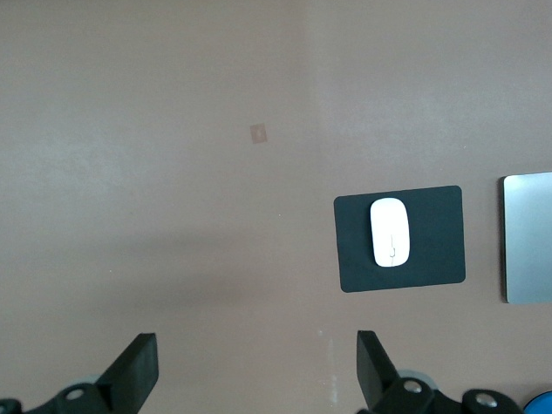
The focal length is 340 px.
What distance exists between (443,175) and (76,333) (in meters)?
0.69

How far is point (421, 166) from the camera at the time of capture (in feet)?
1.77

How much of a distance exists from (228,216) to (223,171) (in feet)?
0.25

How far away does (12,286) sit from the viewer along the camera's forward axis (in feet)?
1.96

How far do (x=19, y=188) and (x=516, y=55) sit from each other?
0.84 meters

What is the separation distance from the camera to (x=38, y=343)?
604 mm

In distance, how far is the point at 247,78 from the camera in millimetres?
540

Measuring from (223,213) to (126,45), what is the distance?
12.31 inches

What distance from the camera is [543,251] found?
53.8cm

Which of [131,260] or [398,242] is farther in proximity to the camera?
[131,260]

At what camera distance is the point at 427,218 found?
54.7cm

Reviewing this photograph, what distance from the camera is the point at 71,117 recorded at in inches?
22.08

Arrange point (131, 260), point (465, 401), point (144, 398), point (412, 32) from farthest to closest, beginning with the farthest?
1. point (131, 260)
2. point (412, 32)
3. point (144, 398)
4. point (465, 401)

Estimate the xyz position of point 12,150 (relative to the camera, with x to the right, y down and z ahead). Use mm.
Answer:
(-444, -96, 572)

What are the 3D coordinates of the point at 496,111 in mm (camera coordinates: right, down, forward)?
(348, -151, 525)

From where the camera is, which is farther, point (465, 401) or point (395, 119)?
point (395, 119)

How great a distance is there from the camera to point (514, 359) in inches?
22.17

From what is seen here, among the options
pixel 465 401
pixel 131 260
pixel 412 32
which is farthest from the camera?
pixel 131 260

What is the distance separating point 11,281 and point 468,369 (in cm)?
81.1

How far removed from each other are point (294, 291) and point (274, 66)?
1.210ft

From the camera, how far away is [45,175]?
1.880 feet

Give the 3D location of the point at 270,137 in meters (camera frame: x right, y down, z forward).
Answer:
(-0.008, -0.113, 0.547)
